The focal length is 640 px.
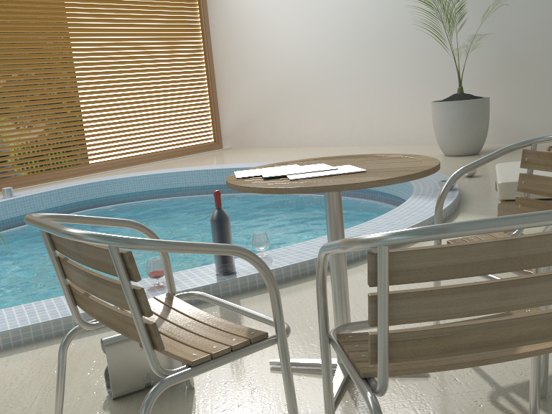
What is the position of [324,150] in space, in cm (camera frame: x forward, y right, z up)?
(951, 72, 84)

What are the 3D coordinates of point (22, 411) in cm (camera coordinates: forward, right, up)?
(216, -87, -70)

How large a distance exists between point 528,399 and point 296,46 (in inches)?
338

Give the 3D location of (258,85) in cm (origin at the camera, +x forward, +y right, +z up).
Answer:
(1058, -30, 202)

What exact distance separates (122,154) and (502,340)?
30.3 feet

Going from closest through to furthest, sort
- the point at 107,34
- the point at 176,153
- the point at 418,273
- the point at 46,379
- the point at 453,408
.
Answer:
the point at 418,273 → the point at 453,408 → the point at 46,379 → the point at 107,34 → the point at 176,153

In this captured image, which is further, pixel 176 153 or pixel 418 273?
pixel 176 153

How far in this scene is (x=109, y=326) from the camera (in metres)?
1.67

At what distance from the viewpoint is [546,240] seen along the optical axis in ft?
4.13

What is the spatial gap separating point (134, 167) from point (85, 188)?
1983 mm

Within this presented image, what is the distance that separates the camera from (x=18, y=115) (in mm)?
8675

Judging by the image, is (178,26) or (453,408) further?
(178,26)

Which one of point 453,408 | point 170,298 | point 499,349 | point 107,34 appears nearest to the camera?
point 499,349

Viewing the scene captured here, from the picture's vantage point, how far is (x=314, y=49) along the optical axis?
973 cm

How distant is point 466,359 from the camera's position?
145 cm

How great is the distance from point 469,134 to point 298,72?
11.6ft

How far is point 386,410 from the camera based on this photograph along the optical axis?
6.38 ft

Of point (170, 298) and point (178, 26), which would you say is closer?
point (170, 298)

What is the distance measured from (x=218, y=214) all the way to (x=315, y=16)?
7072 millimetres

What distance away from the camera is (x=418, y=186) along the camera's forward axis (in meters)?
5.27

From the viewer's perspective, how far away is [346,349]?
153cm

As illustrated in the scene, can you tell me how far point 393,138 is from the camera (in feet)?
30.1

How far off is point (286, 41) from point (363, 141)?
205 cm
